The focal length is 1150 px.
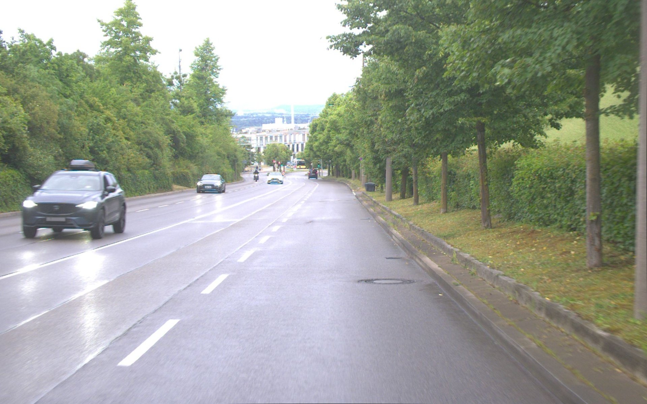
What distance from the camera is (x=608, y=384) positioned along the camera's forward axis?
7921 millimetres

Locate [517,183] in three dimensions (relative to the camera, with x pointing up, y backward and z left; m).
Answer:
(0.28, -23.56, -4.01)

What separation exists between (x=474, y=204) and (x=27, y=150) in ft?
71.2

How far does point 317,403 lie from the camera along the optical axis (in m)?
7.97

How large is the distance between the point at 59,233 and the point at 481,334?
796 inches

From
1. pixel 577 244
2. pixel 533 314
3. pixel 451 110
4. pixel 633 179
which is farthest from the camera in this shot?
pixel 451 110

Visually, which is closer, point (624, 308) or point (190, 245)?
point (624, 308)

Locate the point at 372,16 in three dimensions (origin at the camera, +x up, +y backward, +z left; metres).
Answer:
(3.59, -22.98, -1.01)

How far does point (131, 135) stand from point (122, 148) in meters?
7.66

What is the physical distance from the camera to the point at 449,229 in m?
26.1

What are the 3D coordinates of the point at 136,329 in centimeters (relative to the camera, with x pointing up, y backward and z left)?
(-134, -1182, 189)

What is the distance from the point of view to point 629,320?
9.55 m

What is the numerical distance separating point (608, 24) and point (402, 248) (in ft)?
45.4

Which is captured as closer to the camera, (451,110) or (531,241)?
(531,241)

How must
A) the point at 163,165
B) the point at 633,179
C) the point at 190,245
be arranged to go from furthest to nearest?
the point at 163,165
the point at 190,245
the point at 633,179

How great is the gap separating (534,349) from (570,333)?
0.67 metres

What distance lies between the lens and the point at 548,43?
40.1 ft

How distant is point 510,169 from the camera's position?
24.3 meters

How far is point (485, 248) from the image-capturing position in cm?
1932

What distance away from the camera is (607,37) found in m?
11.9

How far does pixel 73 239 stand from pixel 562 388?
2089 cm

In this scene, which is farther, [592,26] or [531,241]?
[531,241]

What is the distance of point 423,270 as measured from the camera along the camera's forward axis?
1987 centimetres
